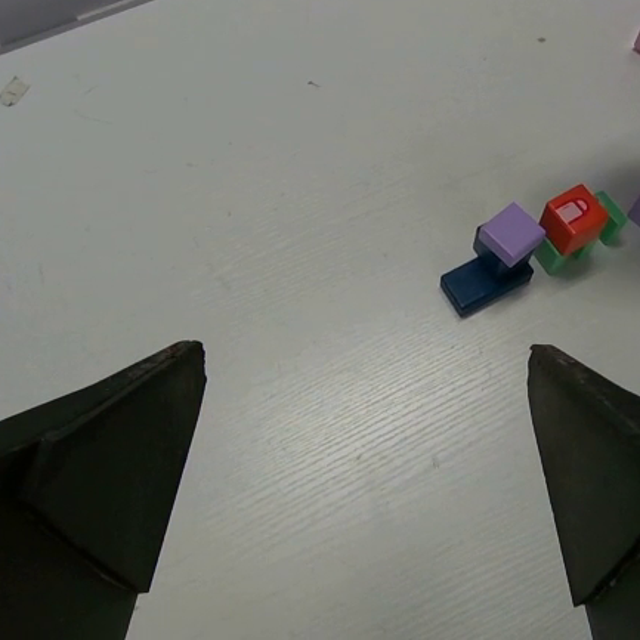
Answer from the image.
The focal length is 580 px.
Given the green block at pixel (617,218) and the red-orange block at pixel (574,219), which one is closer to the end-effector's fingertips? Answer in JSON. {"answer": "red-orange block"}
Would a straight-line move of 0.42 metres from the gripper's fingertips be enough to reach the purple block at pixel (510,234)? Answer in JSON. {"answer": true}
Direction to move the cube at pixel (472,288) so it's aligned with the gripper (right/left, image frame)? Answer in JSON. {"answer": "left"}
